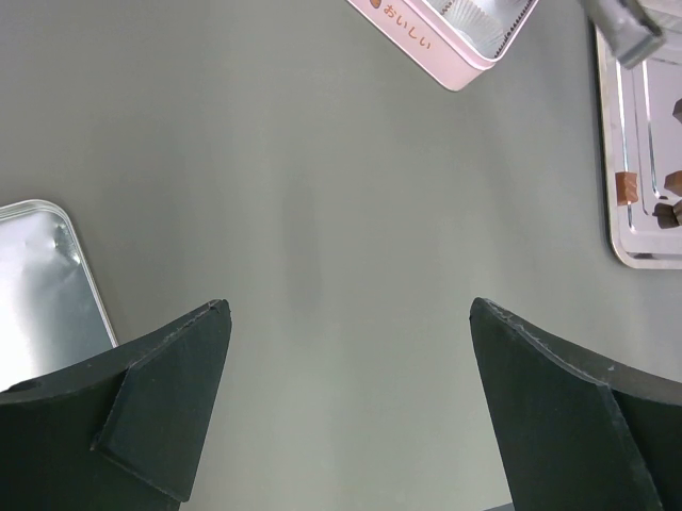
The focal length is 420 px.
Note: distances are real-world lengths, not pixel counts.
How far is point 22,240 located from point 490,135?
0.409 metres

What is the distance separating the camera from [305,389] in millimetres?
337

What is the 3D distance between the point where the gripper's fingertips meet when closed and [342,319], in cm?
20.5

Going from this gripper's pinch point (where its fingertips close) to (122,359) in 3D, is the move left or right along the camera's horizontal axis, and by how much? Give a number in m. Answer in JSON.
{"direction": "left", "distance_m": 0.050}

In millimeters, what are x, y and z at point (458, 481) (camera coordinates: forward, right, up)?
(374, 102, -204)

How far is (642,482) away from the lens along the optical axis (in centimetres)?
6.4

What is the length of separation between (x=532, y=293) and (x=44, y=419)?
427 millimetres

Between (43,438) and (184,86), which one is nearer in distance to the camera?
(43,438)

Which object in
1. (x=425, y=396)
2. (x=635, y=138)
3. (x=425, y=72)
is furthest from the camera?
(x=635, y=138)

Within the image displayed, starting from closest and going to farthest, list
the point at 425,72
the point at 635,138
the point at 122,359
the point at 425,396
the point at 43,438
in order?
the point at 43,438 < the point at 122,359 < the point at 425,396 < the point at 425,72 < the point at 635,138

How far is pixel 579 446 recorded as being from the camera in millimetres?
78

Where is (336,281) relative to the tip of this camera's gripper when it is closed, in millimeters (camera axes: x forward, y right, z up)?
(204, -10, -2)

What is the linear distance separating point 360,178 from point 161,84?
6.94 inches

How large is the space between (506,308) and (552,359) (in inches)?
13.32

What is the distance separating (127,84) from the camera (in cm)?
31.4

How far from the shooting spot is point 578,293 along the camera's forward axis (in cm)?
43.8

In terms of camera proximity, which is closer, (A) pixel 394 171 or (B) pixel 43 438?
(B) pixel 43 438

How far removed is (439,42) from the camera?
364 mm

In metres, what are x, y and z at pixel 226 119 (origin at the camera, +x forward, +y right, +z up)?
(0.335, -0.097, 0.110)

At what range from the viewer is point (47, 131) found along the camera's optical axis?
0.964 feet

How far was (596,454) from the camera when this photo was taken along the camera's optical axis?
0.072 meters

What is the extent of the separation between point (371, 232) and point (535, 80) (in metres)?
0.262

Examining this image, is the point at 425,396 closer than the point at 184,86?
No

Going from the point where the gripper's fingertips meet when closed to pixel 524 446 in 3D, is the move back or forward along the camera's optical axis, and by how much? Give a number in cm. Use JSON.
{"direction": "back", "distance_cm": 4.7}

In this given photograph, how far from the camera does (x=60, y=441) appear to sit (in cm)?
6.4

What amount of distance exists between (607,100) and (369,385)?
1.391 ft

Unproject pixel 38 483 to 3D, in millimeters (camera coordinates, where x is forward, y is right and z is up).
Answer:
(63, -47, -35)
